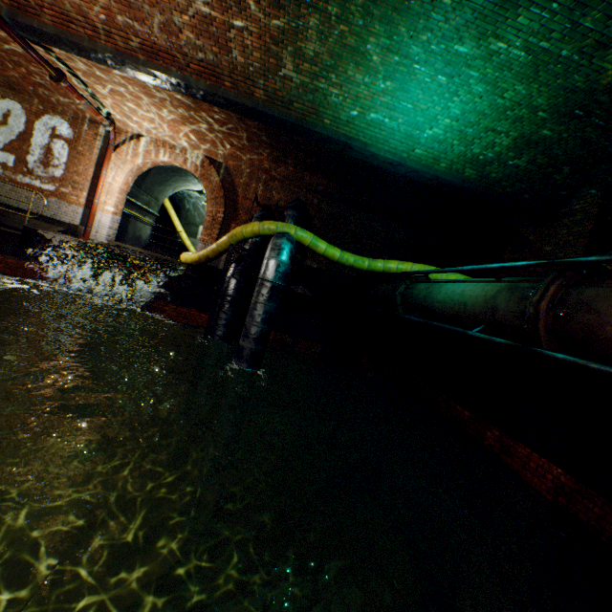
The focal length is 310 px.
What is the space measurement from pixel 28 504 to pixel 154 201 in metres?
13.2

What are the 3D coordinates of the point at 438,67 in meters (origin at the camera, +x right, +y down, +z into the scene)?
(2.08, -3.75, 4.81)

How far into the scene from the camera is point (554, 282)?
140 inches

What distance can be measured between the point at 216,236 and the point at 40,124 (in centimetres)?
702

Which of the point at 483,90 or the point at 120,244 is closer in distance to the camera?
the point at 483,90

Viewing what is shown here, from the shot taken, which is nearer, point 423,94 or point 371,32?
point 371,32

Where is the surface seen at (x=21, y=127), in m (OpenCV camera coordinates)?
(-9.86, -6.18, 10.60)

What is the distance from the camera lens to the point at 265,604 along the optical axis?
605 cm

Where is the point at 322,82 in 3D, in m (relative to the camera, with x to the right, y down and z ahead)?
(0.32, -4.22, 5.78)

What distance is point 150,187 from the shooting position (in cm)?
1431

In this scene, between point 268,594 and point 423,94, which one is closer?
point 423,94

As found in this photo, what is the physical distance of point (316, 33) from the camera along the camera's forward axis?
4863mm

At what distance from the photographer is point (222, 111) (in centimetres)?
788

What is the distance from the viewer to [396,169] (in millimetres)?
7477

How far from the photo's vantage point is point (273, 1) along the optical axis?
4.54 m

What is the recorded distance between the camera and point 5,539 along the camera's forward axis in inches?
214

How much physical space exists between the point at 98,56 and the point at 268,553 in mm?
11589

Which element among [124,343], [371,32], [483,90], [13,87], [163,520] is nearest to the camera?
[371,32]

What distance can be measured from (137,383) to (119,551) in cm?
438

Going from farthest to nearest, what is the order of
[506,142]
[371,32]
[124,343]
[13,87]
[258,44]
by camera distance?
[13,87] > [124,343] > [506,142] > [258,44] > [371,32]

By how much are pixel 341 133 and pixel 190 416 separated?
8218mm

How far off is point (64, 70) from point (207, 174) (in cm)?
447

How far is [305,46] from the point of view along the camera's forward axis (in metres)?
5.16
